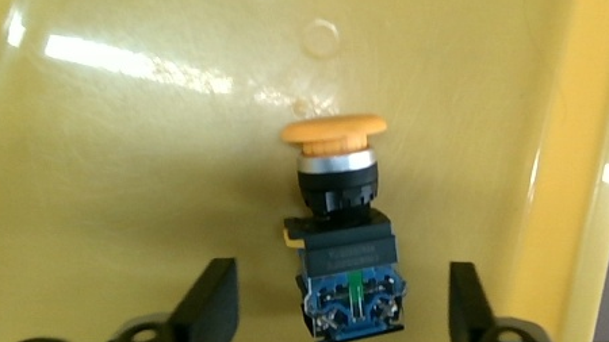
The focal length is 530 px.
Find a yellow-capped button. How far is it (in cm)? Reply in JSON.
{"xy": [343, 134], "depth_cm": 18.7}
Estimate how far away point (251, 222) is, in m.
0.204
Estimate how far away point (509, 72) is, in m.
0.235
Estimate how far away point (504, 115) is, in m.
0.234
